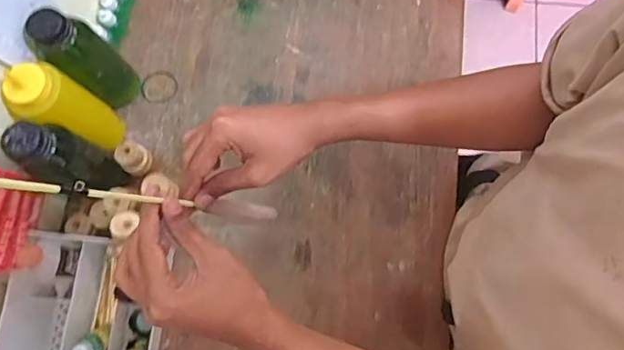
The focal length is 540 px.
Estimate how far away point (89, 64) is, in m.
0.615
